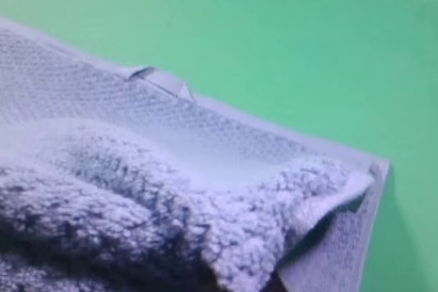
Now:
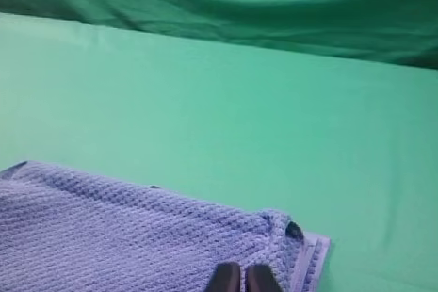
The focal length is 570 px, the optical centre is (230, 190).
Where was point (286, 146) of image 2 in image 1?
[317, 85]
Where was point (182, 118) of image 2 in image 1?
[170, 24]
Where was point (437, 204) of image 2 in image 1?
out of view
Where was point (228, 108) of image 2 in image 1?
[236, 14]
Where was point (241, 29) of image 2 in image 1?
out of view
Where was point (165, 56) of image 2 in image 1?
out of view
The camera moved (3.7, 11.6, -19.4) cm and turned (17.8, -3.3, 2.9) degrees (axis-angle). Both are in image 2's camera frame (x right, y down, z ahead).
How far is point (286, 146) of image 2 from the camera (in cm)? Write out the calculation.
Match in image 1: (317, 85)
Lens distortion: small
Corrected for the turn = (317, 85) rotated by (-17.8, 3.3, -2.9) degrees = (349, 258)
Shift in y = 258 - 146 = 112 px
Pixels from centre = 258 - 190 = 68 px
Depth = (focal length * move down - pixels from centre * move ahead) / shift = (570 * 11.6 - 68 * (-19.4)) / 112 = (6612 - (-1319.2)) / 112 = 7931.2 / 112 = 70.8 cm
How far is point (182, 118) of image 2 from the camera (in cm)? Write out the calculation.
Match in image 1: (170, 24)
Lens distortion: small
Corrected for the turn = (170, 24) rotated by (-17.8, 3.3, -2.9) degrees = (201, 208)
Shift in y = 208 - 118 = 90 px
Pixels from centre = 208 - 190 = 18 px
Depth = (focal length * move down - pixels from centre * move ahead) / shift = (570 * 11.6 - 18 * (-19.4)) / 90 = (6612 - (-349.2)) / 90 = 6961.2 / 90 = 77.3 cm
